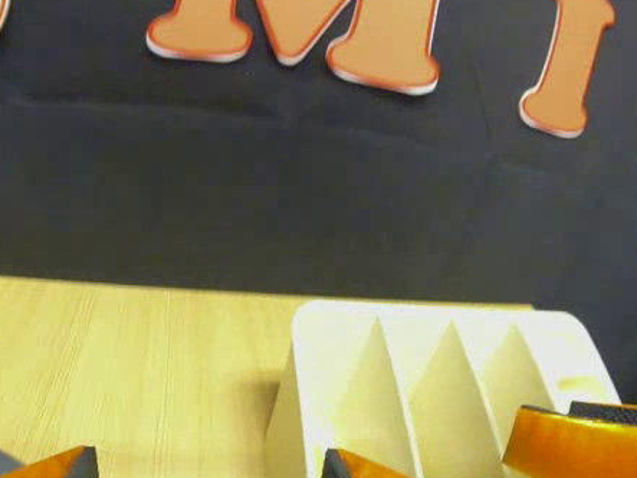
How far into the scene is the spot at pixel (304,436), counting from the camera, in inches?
around 11.8 in
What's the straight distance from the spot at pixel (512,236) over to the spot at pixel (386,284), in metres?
around 0.251 m
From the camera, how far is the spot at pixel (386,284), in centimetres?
around 80.2 cm
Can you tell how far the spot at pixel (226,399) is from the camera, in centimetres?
around 50.8 cm
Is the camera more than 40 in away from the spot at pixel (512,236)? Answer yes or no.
no
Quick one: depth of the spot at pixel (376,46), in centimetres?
around 54.9 cm
